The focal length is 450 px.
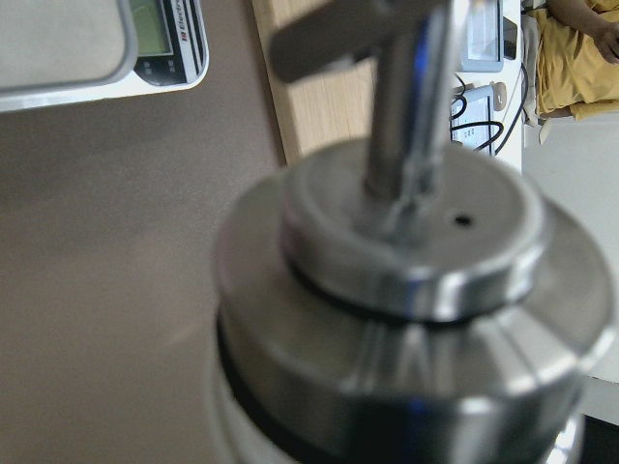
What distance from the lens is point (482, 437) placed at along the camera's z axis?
120mm

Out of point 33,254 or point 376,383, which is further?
point 33,254

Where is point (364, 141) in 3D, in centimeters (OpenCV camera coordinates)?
(2.0, -3.3, 16.4)

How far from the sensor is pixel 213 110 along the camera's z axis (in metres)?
0.279

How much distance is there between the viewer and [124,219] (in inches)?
9.51

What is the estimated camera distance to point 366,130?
39.1 cm

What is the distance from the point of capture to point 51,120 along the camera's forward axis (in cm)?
20.9

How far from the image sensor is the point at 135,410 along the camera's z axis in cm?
25.8

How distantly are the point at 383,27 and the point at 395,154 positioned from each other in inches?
1.36

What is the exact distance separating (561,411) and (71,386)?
0.220 metres

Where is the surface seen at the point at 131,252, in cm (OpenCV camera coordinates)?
(-9.9, 1.2, 24.6)

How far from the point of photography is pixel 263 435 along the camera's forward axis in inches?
5.34

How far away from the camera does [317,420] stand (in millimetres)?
123

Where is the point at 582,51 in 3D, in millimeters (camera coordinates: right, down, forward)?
(945, -622, 1547)

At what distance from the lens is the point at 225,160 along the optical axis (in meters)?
0.291

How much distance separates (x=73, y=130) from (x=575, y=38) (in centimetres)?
178.0

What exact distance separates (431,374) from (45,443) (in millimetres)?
204

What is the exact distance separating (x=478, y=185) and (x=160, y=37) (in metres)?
0.171

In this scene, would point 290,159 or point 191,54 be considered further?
point 290,159

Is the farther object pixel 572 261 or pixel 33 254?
pixel 33 254

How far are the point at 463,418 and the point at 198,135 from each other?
218 mm

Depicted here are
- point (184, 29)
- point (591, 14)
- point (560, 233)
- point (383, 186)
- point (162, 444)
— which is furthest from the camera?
point (591, 14)

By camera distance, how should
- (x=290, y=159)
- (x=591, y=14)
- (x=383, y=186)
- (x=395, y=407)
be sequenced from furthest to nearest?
(x=591, y=14) → (x=290, y=159) → (x=383, y=186) → (x=395, y=407)
